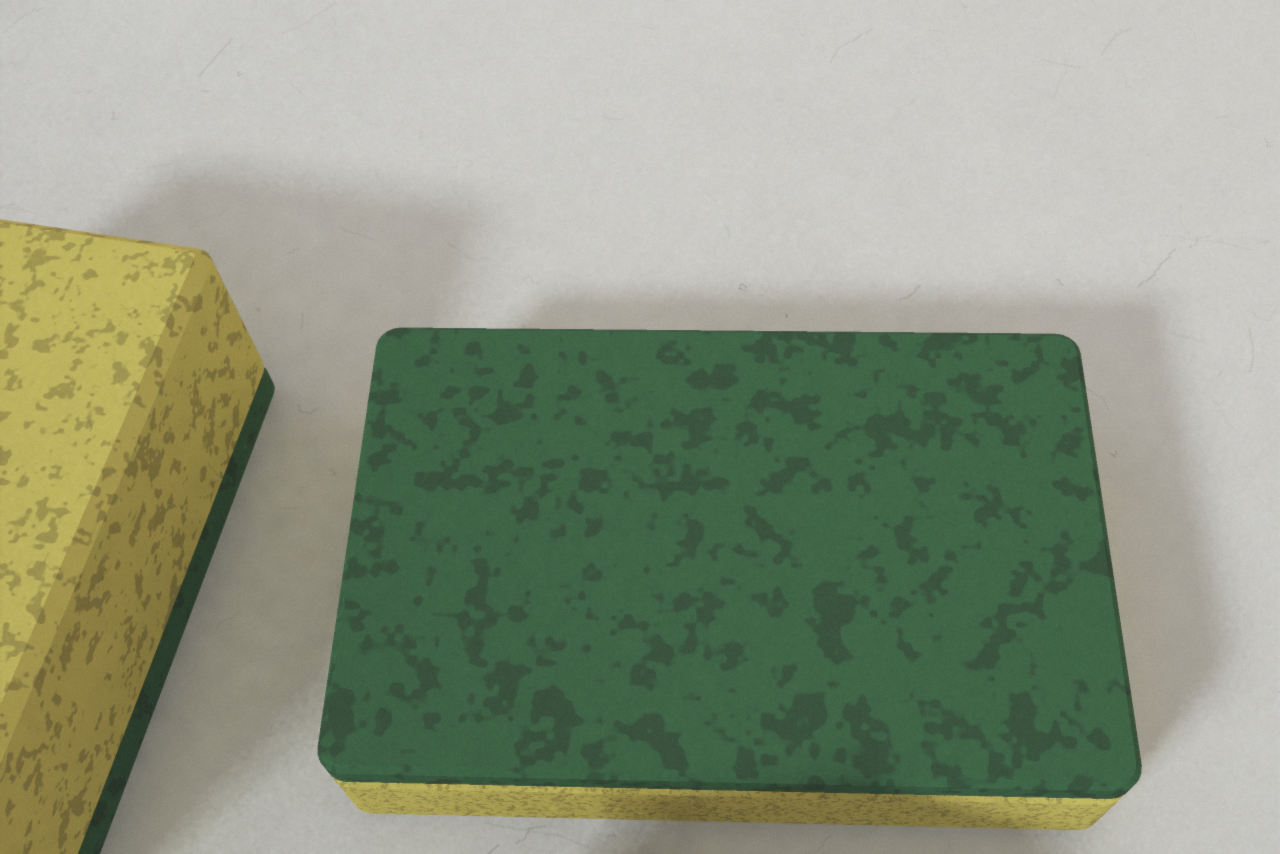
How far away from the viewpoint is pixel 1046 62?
275 mm

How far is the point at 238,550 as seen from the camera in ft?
0.747

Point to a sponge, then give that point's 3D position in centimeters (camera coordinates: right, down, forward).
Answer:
(730, 582), at (1.3, 2.2, 19.6)

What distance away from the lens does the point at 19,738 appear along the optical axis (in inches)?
6.93

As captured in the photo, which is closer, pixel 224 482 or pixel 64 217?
pixel 224 482

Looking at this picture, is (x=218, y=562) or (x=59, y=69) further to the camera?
(x=59, y=69)

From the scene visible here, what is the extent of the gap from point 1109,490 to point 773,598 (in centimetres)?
6.9

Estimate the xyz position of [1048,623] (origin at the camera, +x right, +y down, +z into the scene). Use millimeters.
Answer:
(56, 27, 192)

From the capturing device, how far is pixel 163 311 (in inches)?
7.99

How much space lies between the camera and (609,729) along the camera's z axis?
0.186 m

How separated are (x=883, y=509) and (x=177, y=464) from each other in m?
0.105

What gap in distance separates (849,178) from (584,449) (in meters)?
0.088

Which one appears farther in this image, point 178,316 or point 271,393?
point 271,393

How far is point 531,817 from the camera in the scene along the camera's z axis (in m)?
0.205

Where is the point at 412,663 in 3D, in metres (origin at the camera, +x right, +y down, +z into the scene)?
(-0.031, 0.033, 0.192)

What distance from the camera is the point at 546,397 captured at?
0.212m

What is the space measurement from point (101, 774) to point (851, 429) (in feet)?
0.393

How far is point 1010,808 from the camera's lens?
190 mm
